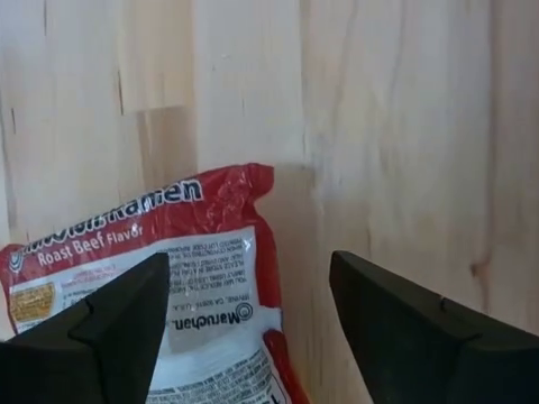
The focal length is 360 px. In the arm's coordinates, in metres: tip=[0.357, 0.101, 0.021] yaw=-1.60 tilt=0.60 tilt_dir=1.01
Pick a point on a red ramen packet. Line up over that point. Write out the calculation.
Red ramen packet: pixel (211, 286)
Spot straight below the gripper: (258, 268)
Offset right in the picture ~ -0.013 m
Offset up in the picture ~ -0.006 m
Picture right, in the arm's axes = (cos(yaw), sin(yaw)) = (cos(-1.60), sin(-1.60)) = (-0.029, -1.000)
Picture up, in the arm's axes = (-sin(yaw), cos(yaw)) = (1.000, -0.029)
Move = offset right * picture right + offset up * picture up = -0.013 * (-0.029, -1.000) + (-0.006) * (1.000, -0.029) = (-0.006, 0.013) m
New position = tip + move = (0.357, 0.101) + (-0.006, 0.013) = (0.351, 0.114) m
Distance to move = sqrt((-0.006)**2 + 0.013**2) = 0.014 m
Already lined up (within 0.02 m)? 0.014 < 0.02, so yes
